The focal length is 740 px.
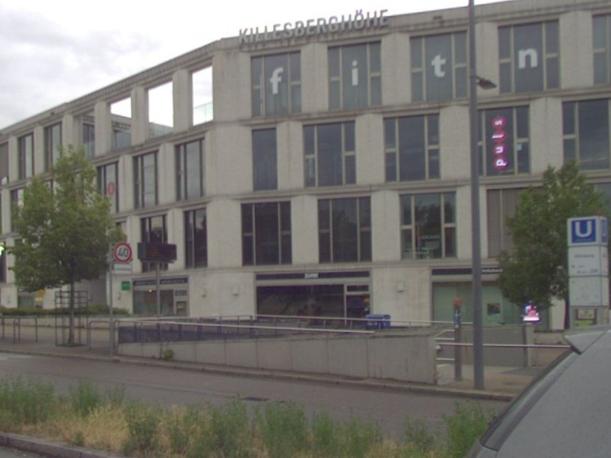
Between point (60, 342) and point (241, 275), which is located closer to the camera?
point (60, 342)

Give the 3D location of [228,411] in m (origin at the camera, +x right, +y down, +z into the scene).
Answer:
(-1.21, 2.78, 11.41)

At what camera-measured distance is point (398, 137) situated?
131 feet

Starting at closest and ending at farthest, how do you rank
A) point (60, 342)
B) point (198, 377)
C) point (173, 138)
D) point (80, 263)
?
point (198, 377) < point (80, 263) < point (60, 342) < point (173, 138)

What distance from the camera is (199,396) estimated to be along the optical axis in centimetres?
1339

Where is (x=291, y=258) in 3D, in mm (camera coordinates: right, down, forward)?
(-803, 1565, 39977)

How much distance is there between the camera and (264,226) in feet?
144

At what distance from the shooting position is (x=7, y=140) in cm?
5749

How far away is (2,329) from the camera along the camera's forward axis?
3395cm

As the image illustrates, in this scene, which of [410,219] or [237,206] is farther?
[410,219]

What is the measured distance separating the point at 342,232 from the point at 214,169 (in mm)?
7775

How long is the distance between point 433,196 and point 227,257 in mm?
11257

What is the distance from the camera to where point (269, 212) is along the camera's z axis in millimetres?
41519

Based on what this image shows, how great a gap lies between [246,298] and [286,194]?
5.88 m

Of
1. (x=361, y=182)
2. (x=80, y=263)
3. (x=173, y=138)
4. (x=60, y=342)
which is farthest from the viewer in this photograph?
(x=173, y=138)

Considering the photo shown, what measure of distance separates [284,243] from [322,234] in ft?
15.5

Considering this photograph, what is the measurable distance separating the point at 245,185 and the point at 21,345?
18.0 m

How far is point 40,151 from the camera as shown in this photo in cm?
5406

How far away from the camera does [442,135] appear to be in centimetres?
3918

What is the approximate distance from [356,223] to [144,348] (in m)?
21.3

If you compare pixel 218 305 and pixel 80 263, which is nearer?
pixel 80 263

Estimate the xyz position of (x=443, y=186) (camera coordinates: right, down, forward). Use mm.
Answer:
(6773, -2044, 38873)

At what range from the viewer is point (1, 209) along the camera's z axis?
189 ft
